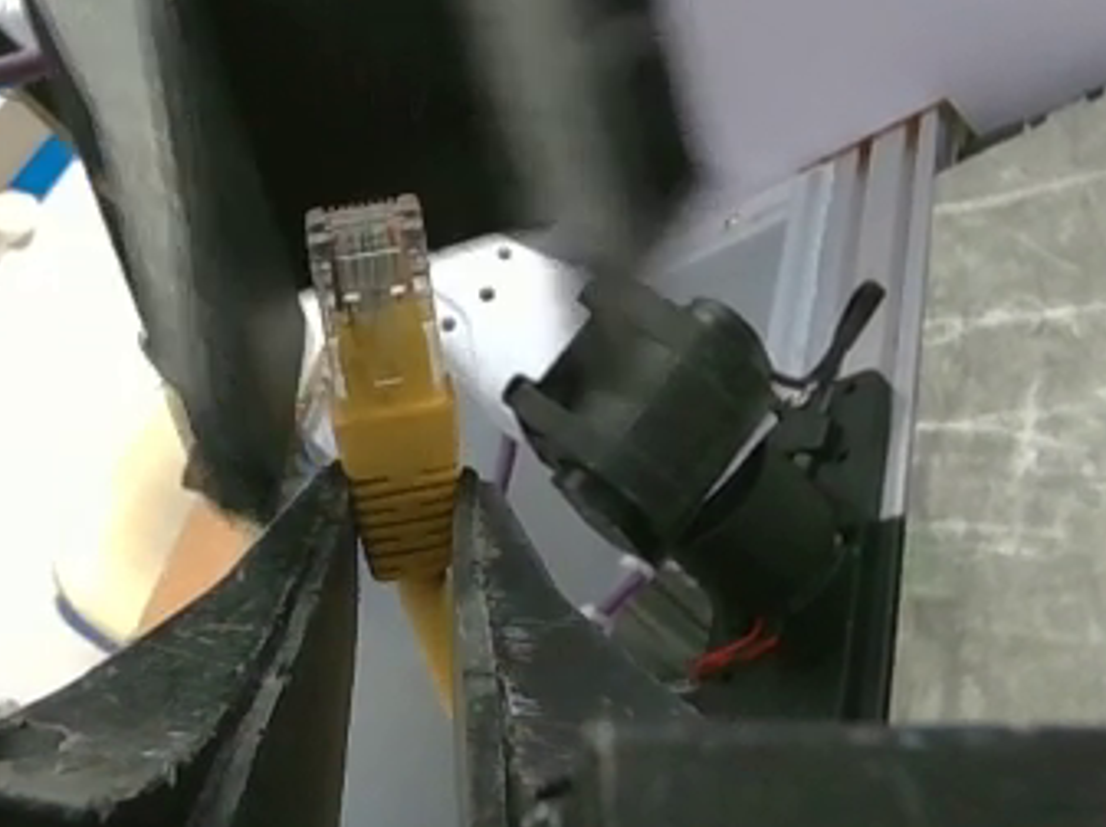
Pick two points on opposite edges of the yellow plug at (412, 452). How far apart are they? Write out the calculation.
Physical size ≈ 1.3 cm
Edges: (341, 463), (461, 446)
Size in pixels = √((461 - 341)² + (463 - 446)²) = 121 px
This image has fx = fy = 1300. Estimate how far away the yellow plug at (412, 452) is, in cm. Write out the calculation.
Distance from the camera = focal length · physical size / size in pixels = 1300 · 1.3 / 121 = 14.0 cm
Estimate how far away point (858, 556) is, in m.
0.510
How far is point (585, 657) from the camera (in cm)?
9.0
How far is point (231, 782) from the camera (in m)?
0.069
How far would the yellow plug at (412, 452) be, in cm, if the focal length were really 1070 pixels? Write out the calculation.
Distance from the camera = focal length · physical size / size in pixels = 1070 · 1.3 / 121 = 11.5 cm
